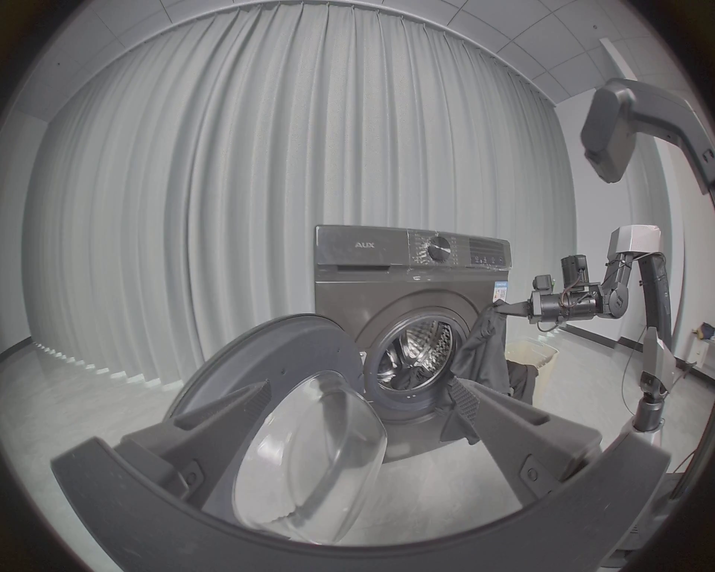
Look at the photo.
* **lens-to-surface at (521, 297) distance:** 1320 mm
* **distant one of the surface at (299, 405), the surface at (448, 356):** the surface at (448, 356)
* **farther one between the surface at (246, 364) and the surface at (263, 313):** the surface at (263, 313)
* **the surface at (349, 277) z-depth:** 437 mm
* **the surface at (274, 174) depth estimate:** 809 mm
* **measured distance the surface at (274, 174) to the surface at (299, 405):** 964 mm
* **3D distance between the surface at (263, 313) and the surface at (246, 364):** 828 mm
